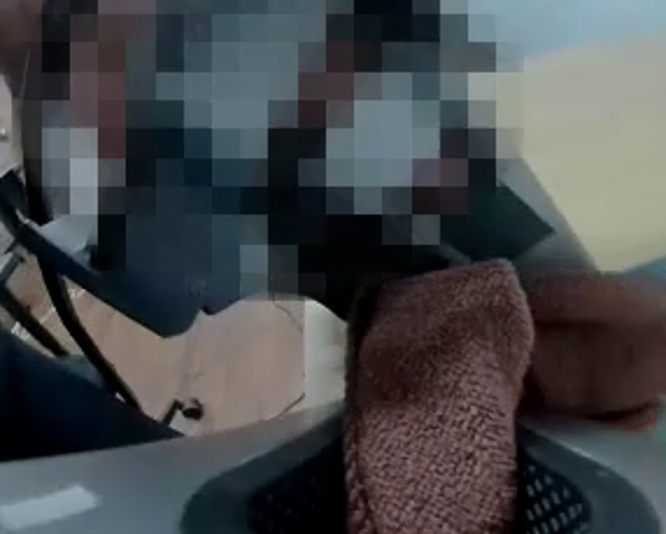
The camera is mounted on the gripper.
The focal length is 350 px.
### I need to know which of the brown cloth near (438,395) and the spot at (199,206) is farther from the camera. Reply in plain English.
Of the brown cloth near (438,395) and the spot at (199,206), the one farther from the camera is the spot at (199,206).

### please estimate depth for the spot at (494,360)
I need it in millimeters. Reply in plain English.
The distance between the lens and the spot at (494,360) is 65 mm.

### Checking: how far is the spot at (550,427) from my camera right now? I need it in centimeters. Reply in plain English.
The depth of the spot at (550,427) is 6.1 cm.

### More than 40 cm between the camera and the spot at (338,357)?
no

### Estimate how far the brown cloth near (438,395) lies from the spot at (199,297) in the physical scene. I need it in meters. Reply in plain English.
The straight-line distance between the spot at (199,297) and the brown cloth near (438,395) is 0.082 m.

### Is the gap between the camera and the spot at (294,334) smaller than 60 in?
yes

